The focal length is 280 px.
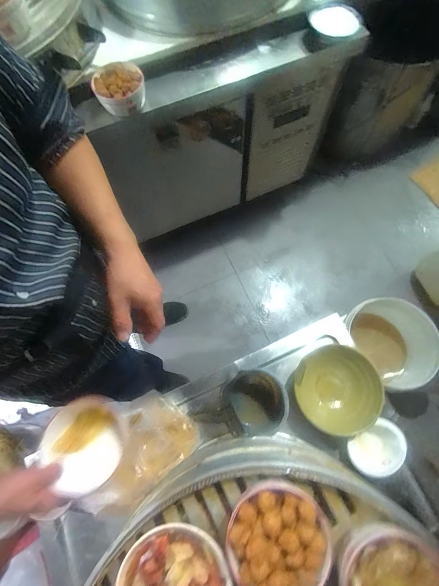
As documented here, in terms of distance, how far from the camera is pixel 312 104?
1.015m

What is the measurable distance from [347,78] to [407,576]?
5.207 ft

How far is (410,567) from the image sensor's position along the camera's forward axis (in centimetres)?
34.4

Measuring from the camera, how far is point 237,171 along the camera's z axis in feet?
3.853

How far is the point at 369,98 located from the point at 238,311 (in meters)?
1.149

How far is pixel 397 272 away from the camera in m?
1.466

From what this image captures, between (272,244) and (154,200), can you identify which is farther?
(272,244)

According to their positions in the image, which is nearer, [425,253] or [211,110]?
[211,110]

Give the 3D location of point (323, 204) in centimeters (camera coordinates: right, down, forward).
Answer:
(57.2, -48.6, 154.4)

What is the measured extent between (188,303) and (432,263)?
1248 mm

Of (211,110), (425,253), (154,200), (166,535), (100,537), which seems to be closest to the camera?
(166,535)

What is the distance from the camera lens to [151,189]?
43.38 inches

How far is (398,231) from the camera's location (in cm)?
151.3

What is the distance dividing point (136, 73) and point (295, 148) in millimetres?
710

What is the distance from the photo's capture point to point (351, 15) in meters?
0.795

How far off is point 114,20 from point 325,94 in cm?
69.8

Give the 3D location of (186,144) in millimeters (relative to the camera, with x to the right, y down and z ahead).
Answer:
(-109, -497, 945)

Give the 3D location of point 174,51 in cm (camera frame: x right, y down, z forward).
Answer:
(-12.7, -67.7, 79.2)

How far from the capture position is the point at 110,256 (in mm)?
405

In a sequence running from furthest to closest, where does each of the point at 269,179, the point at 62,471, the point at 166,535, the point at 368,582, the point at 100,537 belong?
the point at 269,179
the point at 100,537
the point at 62,471
the point at 166,535
the point at 368,582

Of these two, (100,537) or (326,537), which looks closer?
(326,537)

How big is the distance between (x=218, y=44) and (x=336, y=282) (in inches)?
43.77

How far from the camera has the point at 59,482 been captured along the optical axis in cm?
42.1
